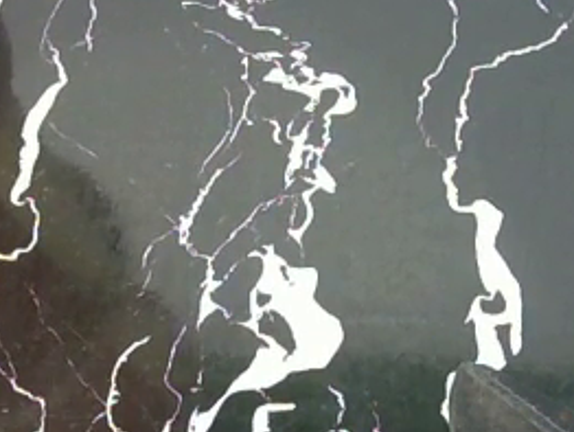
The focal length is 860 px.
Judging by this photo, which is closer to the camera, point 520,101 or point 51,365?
point 51,365

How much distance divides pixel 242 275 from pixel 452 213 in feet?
0.200

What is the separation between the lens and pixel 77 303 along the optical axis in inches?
9.59

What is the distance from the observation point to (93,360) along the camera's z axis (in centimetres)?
23.3

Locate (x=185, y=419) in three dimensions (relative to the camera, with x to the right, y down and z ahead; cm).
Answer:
(-2.7, 5.3, 22.1)

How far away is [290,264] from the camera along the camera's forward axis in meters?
0.242

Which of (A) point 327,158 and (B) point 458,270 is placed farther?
(A) point 327,158

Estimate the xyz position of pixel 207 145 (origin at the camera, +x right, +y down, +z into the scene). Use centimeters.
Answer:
(-2.5, -2.2, 26.8)

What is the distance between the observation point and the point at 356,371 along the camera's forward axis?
223mm

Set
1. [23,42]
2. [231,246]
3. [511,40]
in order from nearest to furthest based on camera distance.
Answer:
[231,246], [511,40], [23,42]

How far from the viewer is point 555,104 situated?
0.259 meters

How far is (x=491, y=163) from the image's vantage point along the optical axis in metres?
0.251

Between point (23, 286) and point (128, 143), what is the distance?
5.7cm

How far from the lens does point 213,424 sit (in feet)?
0.720

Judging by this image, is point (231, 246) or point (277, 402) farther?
point (231, 246)

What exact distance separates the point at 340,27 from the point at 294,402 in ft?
0.420

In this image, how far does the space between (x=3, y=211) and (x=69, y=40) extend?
2.78 inches

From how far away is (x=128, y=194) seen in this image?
26.2 centimetres

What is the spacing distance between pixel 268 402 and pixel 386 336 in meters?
0.035

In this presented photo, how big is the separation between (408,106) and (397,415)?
0.097 m

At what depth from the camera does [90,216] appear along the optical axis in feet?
0.851

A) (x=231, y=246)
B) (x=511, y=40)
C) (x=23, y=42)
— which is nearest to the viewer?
(x=231, y=246)

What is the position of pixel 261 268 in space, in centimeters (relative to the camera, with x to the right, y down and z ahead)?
(-0.7, 1.5, 24.2)
